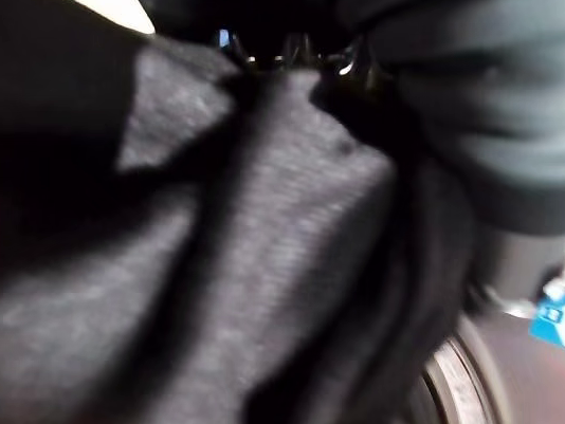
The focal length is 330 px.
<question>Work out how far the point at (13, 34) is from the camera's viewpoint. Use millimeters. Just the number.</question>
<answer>71</answer>
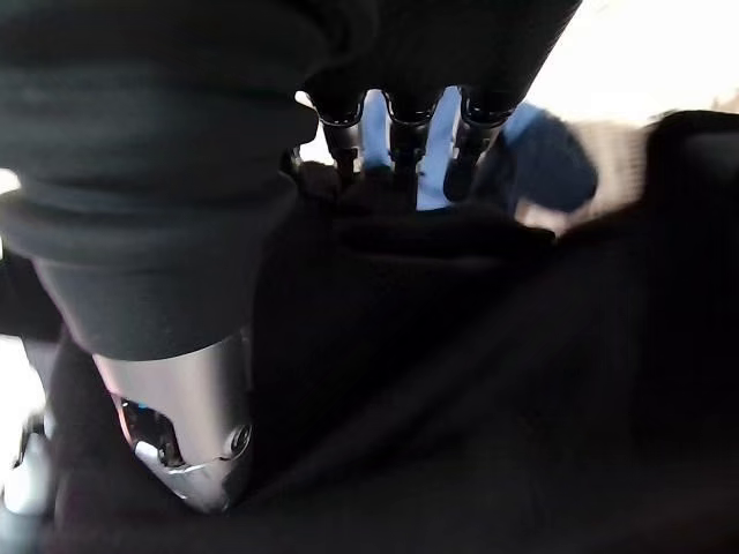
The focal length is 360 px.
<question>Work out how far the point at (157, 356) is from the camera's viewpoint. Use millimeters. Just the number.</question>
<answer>72</answer>
